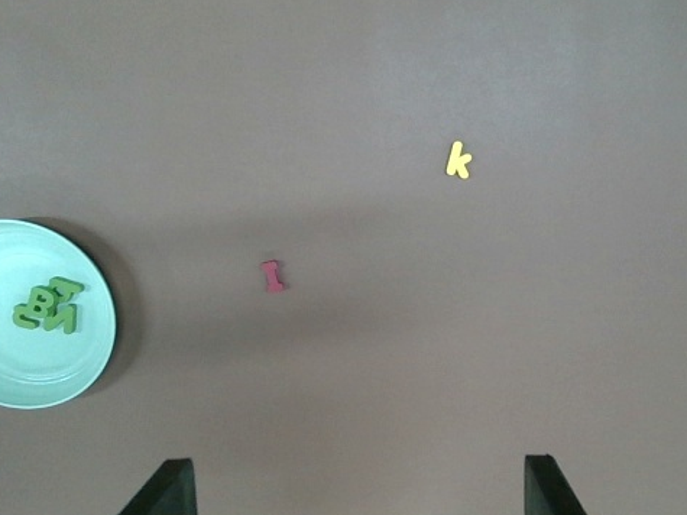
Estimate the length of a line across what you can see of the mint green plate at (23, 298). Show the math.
Real size ≈ 19.5 cm
Edge pixels: (23, 222), (23, 407)
Apparent size = 407 − 222 = 185 px
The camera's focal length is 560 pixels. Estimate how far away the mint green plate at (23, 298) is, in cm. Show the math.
Distance from the camera = focal length × real size / apparent size = 560 × 19.5 / 185 = 59.0 cm
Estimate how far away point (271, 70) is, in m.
0.538
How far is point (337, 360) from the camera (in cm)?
59.8
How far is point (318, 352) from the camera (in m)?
0.596
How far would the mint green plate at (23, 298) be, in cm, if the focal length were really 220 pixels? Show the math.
Distance from the camera = focal length × real size / apparent size = 220 × 19.5 / 185 = 23.2 cm
